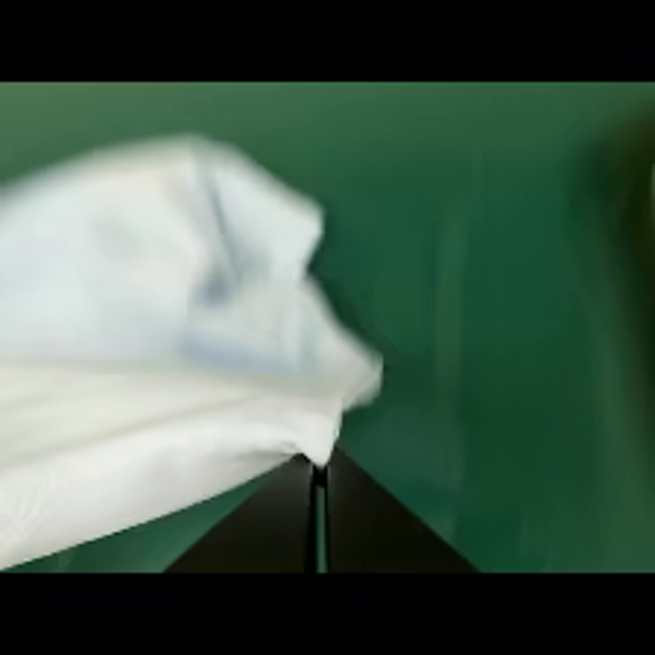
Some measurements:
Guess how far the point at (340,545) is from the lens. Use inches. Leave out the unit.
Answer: 4.7
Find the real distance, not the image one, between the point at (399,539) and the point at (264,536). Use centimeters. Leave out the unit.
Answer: 2.3
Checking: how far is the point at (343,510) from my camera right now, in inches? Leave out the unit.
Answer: 5.1
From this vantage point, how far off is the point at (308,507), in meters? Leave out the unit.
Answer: 0.130
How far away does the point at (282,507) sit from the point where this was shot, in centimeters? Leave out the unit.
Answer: 12.8
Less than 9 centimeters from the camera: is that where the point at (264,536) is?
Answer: no
